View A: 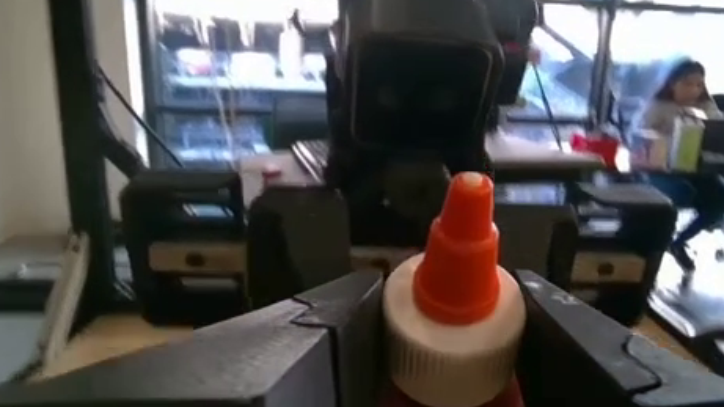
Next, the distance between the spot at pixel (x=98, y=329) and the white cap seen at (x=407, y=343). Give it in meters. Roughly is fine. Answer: 0.6 m
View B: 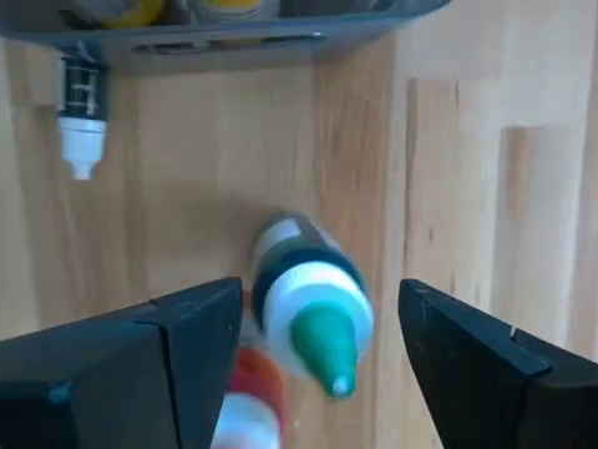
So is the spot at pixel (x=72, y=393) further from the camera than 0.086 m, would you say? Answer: no
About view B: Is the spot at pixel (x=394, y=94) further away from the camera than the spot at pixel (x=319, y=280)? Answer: yes
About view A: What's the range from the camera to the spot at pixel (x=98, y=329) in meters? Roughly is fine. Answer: 0.6 m
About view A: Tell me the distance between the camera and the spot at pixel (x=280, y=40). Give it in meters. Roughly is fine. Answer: 3.3 m
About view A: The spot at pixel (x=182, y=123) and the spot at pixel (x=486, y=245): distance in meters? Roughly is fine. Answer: 3.7 m
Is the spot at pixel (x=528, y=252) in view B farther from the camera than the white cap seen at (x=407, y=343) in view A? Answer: yes
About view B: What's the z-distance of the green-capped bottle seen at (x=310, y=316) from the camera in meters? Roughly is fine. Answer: 0.1 m
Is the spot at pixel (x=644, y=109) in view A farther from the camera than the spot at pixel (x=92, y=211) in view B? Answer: yes
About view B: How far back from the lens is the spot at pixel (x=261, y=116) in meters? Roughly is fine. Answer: 0.2 m
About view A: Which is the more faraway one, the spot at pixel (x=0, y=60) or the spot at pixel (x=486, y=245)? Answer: the spot at pixel (x=0, y=60)
